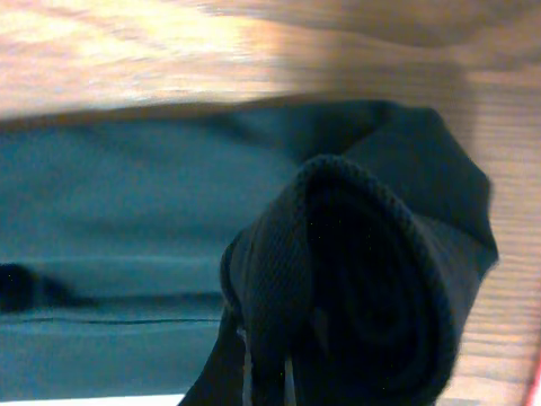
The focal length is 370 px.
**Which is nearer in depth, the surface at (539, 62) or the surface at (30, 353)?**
The surface at (539, 62).

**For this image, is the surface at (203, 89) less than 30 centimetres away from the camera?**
Yep.

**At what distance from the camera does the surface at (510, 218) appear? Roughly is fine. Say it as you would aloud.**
Nineteen centimetres.

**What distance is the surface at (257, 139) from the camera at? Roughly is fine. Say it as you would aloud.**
Eighteen centimetres.

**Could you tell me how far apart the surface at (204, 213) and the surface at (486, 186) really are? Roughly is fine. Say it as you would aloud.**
Fourteen centimetres.

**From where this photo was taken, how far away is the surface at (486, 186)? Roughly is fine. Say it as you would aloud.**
Nineteen centimetres.

